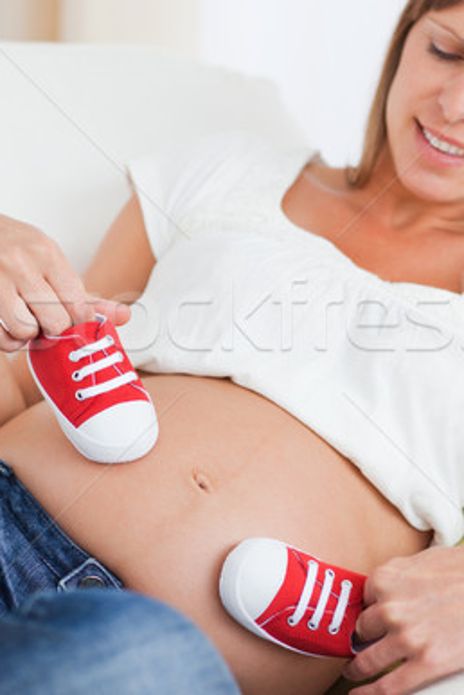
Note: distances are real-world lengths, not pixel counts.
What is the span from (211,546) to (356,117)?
5.23 ft

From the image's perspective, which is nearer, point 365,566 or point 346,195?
point 365,566

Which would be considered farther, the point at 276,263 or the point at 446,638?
the point at 276,263

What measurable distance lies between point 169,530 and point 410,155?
51cm

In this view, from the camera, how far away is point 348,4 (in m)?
2.24

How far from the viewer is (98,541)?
89 centimetres

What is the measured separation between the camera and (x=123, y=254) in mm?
1202

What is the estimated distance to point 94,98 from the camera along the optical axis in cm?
140

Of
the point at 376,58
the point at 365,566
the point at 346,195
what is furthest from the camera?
the point at 376,58

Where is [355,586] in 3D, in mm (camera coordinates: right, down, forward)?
(104, 201, 891)

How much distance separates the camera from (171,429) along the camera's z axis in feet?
3.14

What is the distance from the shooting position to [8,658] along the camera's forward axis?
60 cm

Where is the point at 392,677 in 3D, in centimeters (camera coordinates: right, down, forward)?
(12, 25, 82)

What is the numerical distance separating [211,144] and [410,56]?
255 millimetres

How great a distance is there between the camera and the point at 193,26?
2.29 metres

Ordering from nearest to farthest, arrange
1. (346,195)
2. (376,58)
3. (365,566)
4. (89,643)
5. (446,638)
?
1. (89,643)
2. (446,638)
3. (365,566)
4. (346,195)
5. (376,58)

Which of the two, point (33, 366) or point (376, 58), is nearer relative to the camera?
point (33, 366)

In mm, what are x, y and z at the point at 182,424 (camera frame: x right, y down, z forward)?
(-45, 70, 964)

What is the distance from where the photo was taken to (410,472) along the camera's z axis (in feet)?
3.25

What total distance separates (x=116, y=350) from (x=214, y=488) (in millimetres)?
149

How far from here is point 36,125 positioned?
4.36 feet

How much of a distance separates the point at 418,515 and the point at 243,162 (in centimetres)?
46

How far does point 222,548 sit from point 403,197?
1.71 ft
